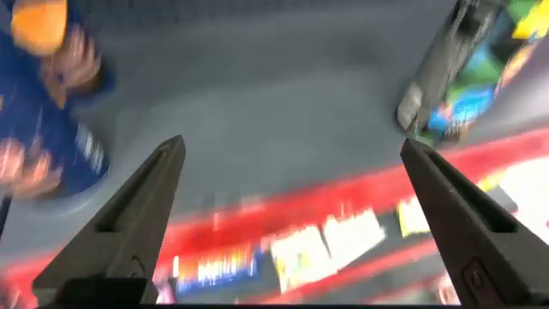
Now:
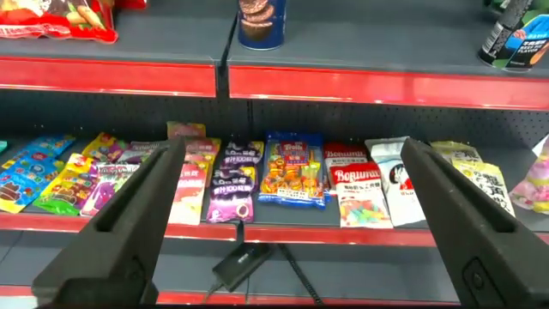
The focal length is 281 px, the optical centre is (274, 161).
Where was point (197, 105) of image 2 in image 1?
hidden
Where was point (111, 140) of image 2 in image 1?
out of view
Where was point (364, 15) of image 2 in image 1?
[237, 69]
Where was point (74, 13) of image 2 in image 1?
out of view
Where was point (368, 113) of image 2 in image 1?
hidden
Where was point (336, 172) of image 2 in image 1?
hidden
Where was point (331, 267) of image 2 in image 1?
hidden
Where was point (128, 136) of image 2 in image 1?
out of view
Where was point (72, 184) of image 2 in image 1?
out of view
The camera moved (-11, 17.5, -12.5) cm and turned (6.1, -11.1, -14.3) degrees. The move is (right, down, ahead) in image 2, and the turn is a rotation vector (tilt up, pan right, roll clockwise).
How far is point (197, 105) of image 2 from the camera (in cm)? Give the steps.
In image 1: hidden, so can't triangulate
Depth by eye ≈ 78.2 cm
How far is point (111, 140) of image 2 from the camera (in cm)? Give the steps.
In image 1: out of view, so can't triangulate
Depth by eye ≈ 82.8 cm
